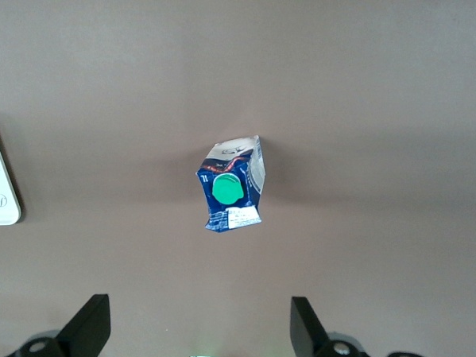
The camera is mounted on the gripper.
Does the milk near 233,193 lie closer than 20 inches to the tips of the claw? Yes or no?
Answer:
Yes
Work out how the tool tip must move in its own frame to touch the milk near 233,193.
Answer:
Right 0.9 inches / up 1.3 inches / forward 8.2 inches
